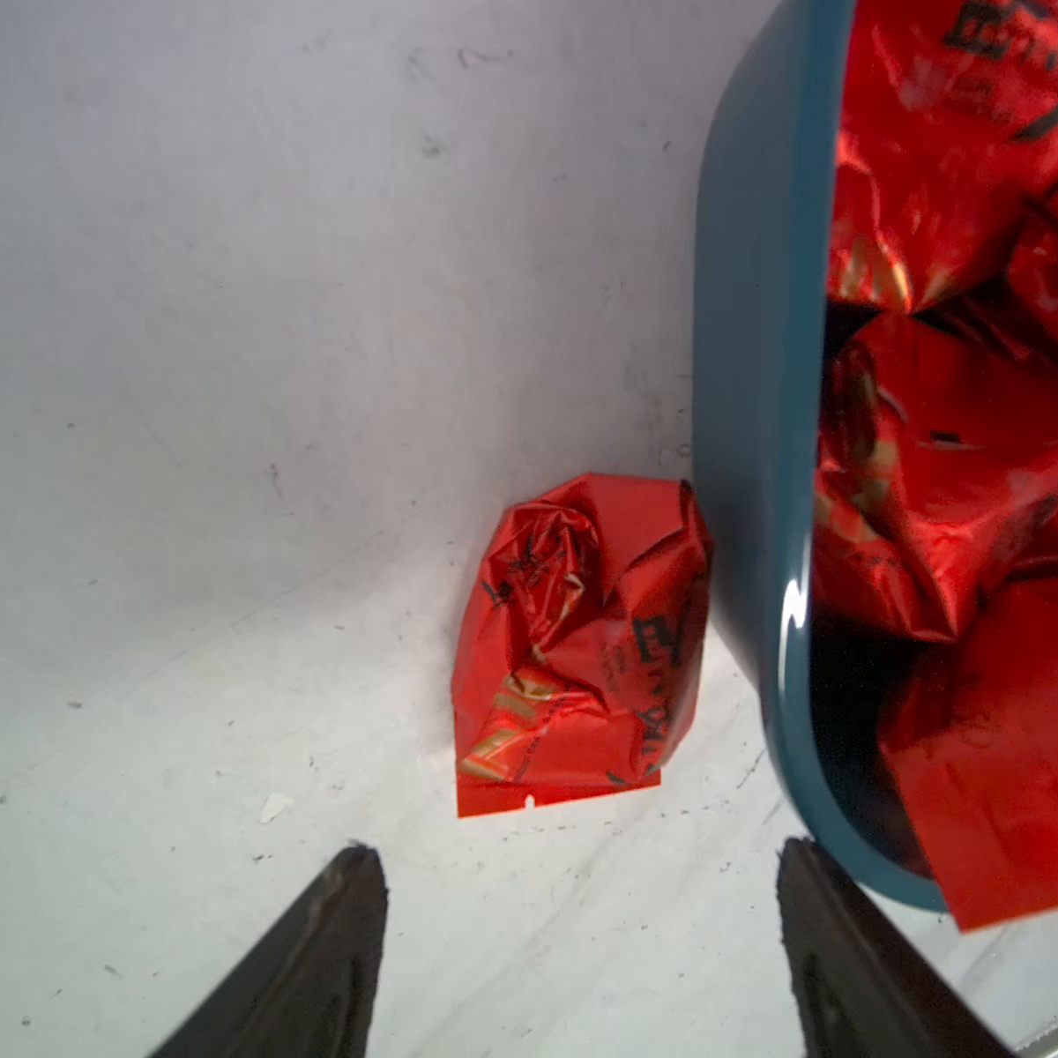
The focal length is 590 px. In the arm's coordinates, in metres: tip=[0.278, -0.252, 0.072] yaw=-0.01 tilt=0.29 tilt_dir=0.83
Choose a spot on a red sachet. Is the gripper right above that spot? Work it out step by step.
Red sachet: pixel (581, 641)
Going straight down, the gripper lands at: (524, 762)
Error right in the picture ≈ 0.011 m
Error up in the picture ≈ 0.026 m
Picture right, in the arm's axes = (cos(yaw), sin(yaw)) = (cos(-0.01), sin(-0.01)) = (1.000, -0.010)
Picture up, in the arm's axes = (-sin(yaw), cos(yaw)) = (0.010, 1.000)
Move = error right × picture right + error up × picture up = 0.011 × (1.000, -0.010) + 0.026 × (0.010, 1.000) = (0.011, 0.026) m
New position = tip + move = (0.278, -0.252) + (0.011, 0.026) = (0.289, -0.226) m
Distance to move = √(0.011² + 0.026²) = 0.028 m
Lined up (within 0.02 m)? 0.028 ≥ 0.02, so no
